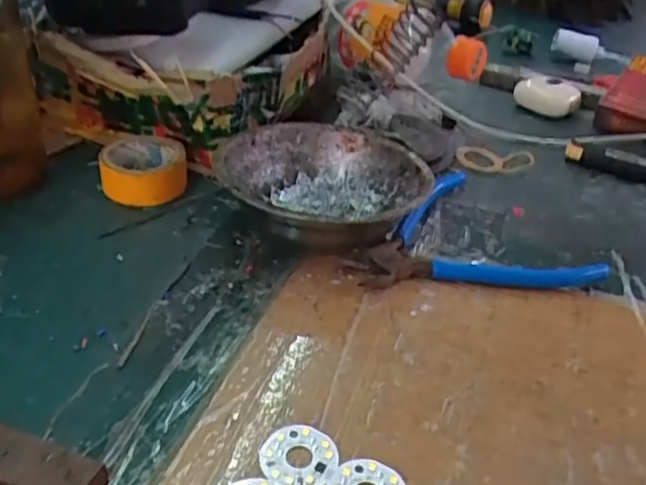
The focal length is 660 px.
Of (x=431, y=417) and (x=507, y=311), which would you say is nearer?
(x=431, y=417)

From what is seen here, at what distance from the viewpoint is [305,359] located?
309mm

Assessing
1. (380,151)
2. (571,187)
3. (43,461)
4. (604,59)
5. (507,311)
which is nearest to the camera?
(43,461)

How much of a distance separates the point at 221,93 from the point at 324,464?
25.5cm

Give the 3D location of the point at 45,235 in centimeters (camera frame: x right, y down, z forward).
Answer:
(-16.2, -0.4, 38.3)

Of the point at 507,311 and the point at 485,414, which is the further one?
the point at 507,311

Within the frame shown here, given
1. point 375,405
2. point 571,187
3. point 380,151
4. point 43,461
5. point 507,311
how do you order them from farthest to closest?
point 571,187, point 380,151, point 507,311, point 375,405, point 43,461

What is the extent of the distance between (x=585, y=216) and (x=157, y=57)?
31.6cm

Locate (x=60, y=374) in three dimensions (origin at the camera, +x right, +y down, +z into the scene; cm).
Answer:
(-11.8, 5.9, 29.4)

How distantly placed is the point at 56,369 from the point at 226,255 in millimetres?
115

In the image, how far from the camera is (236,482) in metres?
0.251

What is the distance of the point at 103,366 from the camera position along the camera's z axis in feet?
0.986

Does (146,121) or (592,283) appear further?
(146,121)

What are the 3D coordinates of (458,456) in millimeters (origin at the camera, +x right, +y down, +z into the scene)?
(56, 88, 269)

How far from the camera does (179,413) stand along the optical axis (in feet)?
0.925

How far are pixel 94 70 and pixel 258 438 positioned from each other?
0.946 feet

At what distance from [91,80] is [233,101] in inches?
3.92

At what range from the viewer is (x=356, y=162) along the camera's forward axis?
437 millimetres

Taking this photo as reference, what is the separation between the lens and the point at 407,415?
0.285 meters

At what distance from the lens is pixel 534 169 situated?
0.489m

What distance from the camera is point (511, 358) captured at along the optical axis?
1.044 ft

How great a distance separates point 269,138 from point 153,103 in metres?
0.080

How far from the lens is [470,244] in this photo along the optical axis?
0.403 metres
